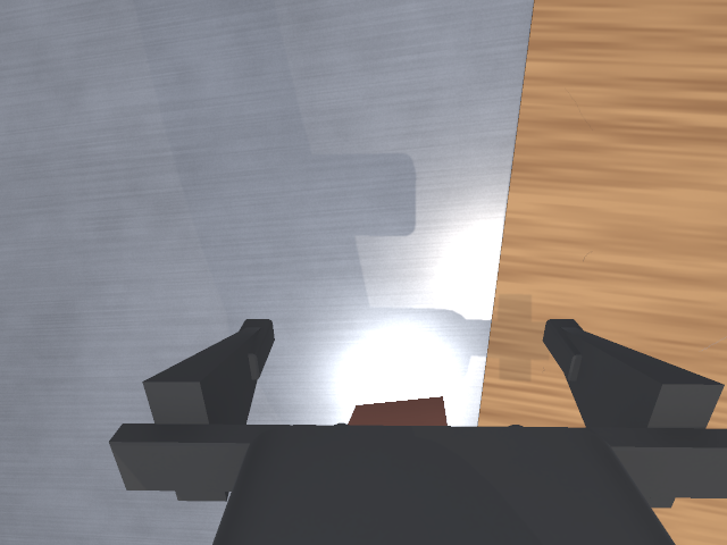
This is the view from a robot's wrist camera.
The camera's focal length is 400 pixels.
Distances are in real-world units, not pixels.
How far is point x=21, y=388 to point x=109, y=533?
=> approx. 8.7 cm
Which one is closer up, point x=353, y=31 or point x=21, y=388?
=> point x=353, y=31
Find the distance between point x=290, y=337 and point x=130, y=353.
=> approx. 8.3 cm
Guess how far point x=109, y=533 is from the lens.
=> approx. 20.7 cm
